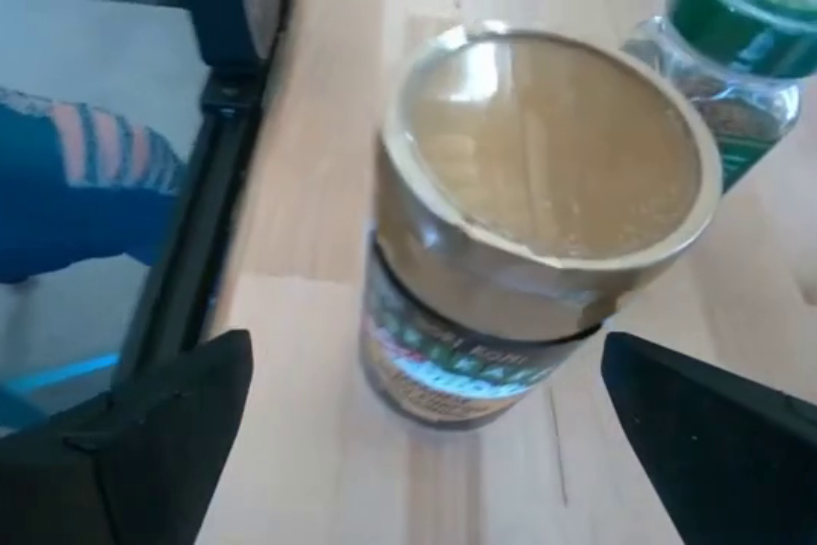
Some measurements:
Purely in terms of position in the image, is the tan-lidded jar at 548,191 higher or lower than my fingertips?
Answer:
The tan-lidded jar at 548,191 is higher in the image.
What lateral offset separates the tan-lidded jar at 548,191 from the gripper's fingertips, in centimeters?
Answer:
1.5 cm right, more or less.
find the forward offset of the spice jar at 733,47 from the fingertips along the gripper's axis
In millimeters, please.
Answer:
About 37 mm, forward only.
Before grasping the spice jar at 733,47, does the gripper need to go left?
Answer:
no
